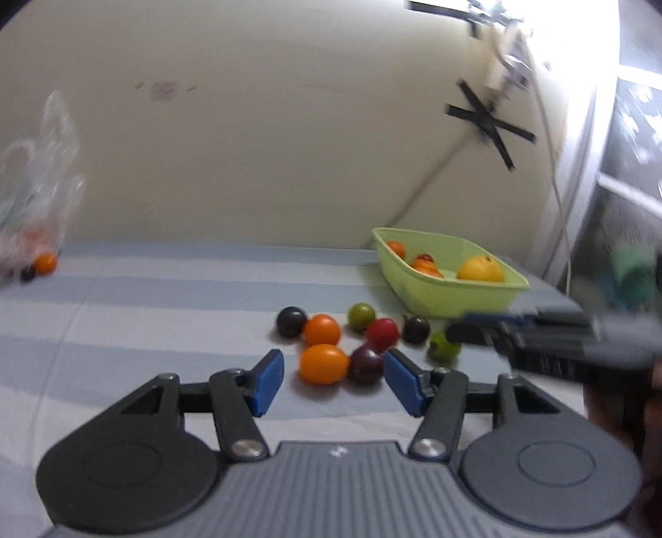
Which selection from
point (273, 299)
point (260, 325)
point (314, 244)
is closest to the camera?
point (260, 325)

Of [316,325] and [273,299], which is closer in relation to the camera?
[316,325]

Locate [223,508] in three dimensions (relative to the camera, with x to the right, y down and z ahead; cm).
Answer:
(-2.0, 3.9, 4.1)

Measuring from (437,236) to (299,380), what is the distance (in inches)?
12.50

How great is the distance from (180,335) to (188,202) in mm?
226

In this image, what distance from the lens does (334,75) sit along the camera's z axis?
1.121 ft

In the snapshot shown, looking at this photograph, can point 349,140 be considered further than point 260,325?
Yes

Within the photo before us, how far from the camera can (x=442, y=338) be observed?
24.7cm

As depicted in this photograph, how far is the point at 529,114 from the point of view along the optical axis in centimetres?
43.7

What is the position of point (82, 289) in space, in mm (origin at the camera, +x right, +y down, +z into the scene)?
(-272, 5, 244)

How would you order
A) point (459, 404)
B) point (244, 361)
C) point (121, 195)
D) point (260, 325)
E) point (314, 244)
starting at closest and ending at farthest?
point (459, 404)
point (244, 361)
point (260, 325)
point (121, 195)
point (314, 244)

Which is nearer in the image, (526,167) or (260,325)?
(260,325)

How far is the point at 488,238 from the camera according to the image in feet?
1.835

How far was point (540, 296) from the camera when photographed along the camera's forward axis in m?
0.427

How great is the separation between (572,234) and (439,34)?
19.48 inches

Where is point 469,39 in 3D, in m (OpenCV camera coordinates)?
(0.211, -0.393, 0.342)

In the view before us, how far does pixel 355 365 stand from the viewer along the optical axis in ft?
0.696

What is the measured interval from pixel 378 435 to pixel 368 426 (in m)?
0.010

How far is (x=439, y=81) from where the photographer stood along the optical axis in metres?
0.375

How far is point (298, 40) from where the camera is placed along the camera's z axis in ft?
0.993

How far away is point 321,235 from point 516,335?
0.343m

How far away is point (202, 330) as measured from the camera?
239mm

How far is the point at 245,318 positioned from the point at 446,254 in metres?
0.315
